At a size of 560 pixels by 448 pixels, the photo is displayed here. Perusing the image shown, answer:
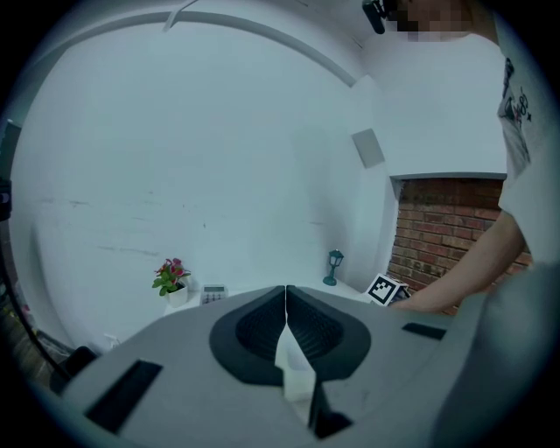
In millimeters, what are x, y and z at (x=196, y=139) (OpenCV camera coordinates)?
(-300, -291, 369)

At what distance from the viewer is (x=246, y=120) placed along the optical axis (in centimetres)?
43.3

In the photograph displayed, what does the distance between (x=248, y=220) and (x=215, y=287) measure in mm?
287

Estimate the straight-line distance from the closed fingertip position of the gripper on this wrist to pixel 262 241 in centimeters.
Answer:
41.8

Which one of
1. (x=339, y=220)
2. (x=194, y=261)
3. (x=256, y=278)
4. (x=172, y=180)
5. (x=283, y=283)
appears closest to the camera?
(x=172, y=180)

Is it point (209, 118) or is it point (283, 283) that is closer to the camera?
point (209, 118)

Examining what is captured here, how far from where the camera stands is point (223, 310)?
0.068m

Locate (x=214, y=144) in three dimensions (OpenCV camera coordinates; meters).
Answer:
(-0.240, -0.278, 0.401)

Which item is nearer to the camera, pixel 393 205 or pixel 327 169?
pixel 327 169

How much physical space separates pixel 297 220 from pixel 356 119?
0.750 m

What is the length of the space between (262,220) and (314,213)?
25.9 cm

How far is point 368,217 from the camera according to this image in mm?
726

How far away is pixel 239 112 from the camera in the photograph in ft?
1.363

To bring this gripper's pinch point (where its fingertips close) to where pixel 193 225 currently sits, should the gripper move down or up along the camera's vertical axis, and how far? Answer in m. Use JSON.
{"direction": "up", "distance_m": 0.044}

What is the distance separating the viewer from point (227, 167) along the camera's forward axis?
1.414 feet

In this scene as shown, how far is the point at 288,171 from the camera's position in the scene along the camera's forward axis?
53.6cm

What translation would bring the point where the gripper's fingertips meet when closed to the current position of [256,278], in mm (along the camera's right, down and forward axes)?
(-115, 182, 413)

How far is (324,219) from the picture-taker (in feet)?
2.123

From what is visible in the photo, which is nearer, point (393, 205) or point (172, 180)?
point (172, 180)

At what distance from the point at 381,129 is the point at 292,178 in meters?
0.667

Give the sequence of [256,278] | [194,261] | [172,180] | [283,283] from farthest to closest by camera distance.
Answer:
[283,283] → [256,278] → [194,261] → [172,180]

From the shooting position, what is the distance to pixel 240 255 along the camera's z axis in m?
0.485

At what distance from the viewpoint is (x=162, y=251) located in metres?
0.359

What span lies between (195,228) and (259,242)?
24.1 centimetres

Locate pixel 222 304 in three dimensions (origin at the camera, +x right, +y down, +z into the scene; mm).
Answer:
(-39, 54, 74)

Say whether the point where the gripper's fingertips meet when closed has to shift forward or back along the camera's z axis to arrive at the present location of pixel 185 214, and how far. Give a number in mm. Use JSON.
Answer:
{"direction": "forward", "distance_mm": 277}

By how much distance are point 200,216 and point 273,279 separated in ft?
1.288
